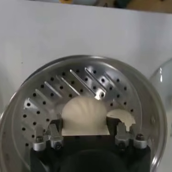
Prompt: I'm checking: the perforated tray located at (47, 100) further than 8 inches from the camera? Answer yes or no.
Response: yes

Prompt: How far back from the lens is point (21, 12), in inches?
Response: Maybe 15.6 inches.

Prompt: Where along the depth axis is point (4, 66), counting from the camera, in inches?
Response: It's 16.2 inches away.

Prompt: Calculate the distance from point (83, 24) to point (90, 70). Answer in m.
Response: Roughly 0.190 meters.

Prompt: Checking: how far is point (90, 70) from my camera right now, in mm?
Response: The depth is 312 millimeters.

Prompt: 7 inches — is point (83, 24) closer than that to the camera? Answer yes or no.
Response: no

